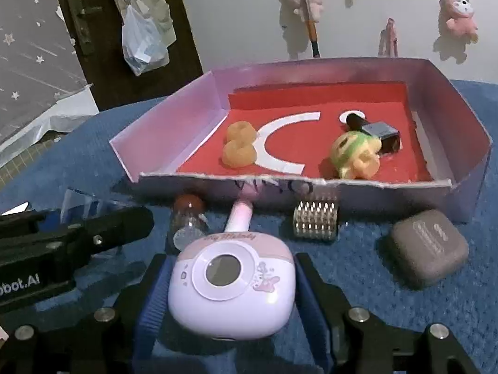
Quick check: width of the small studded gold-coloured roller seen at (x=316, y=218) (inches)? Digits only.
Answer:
1.2
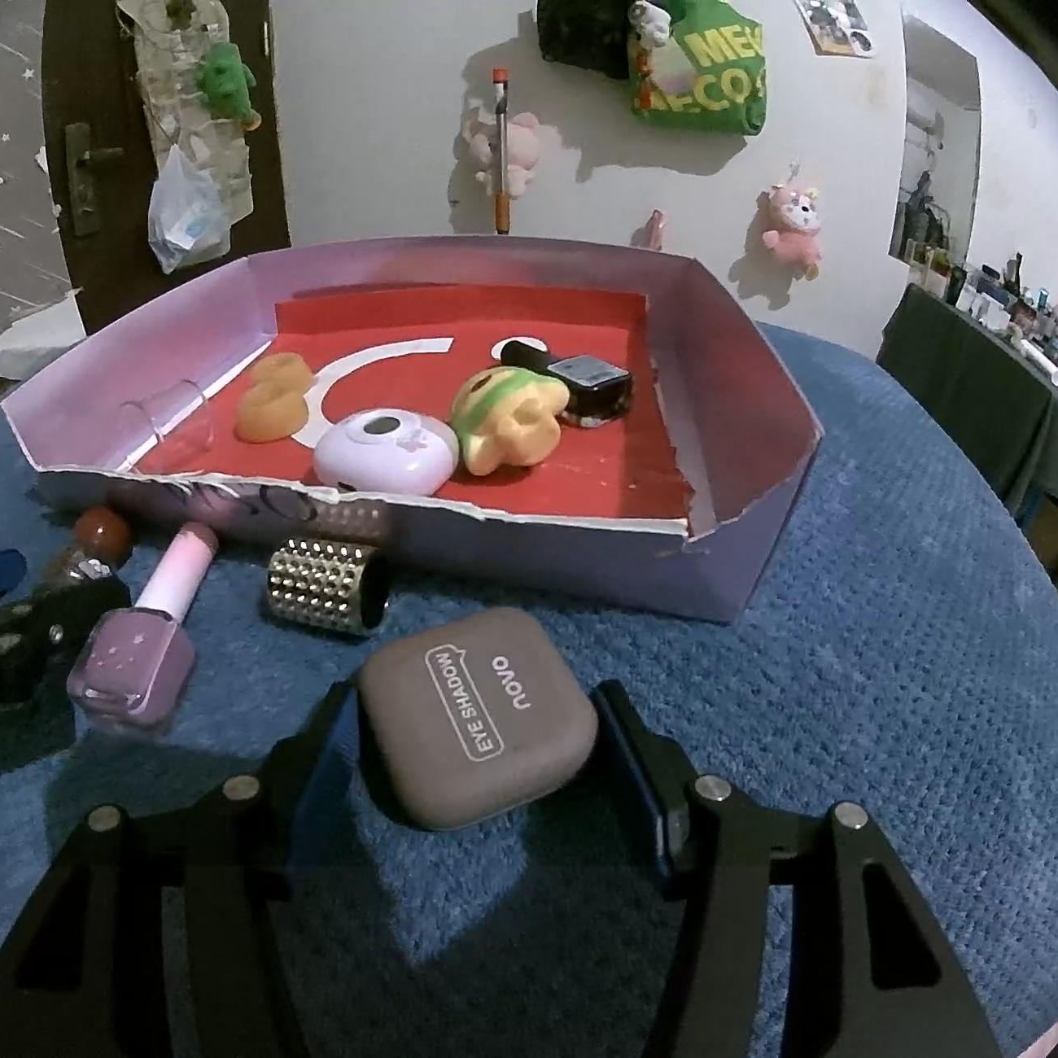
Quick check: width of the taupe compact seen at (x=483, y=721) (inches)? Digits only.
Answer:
1.8
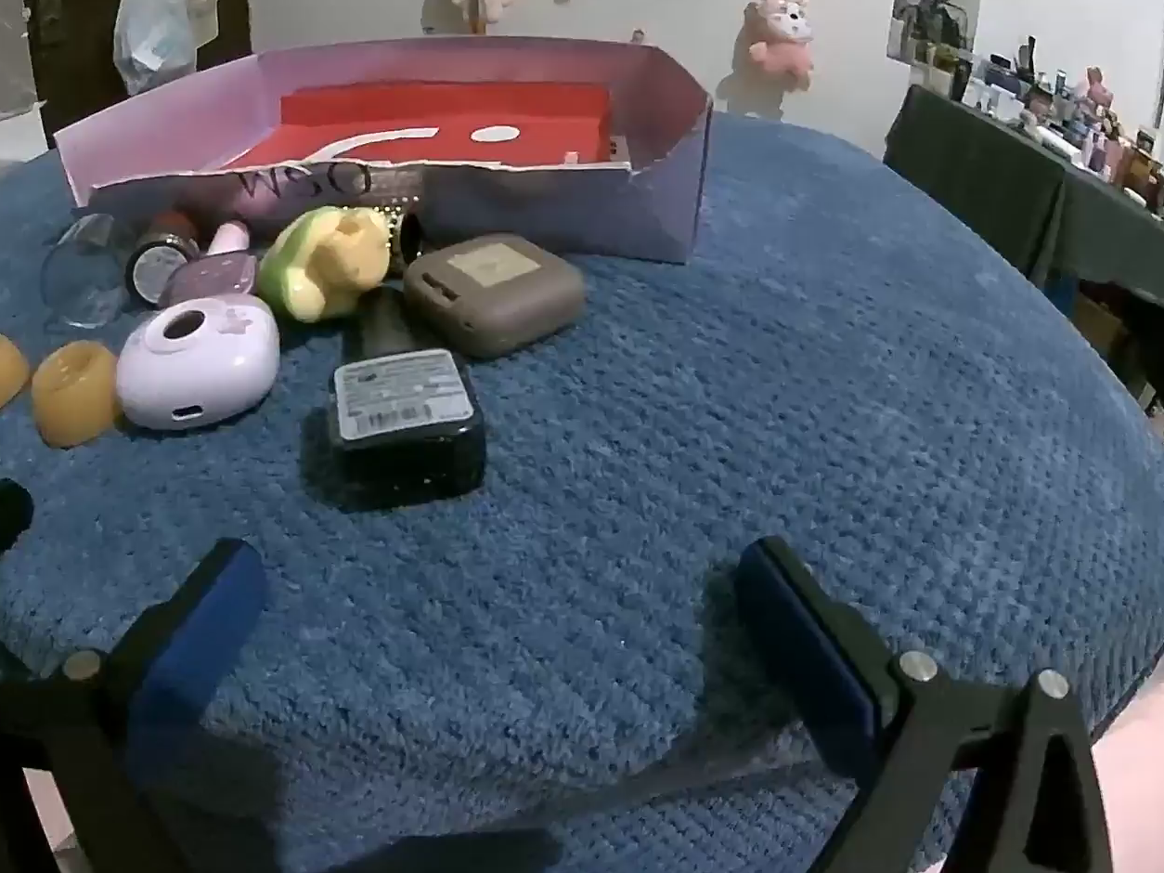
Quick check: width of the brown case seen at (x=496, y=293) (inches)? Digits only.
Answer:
2.0
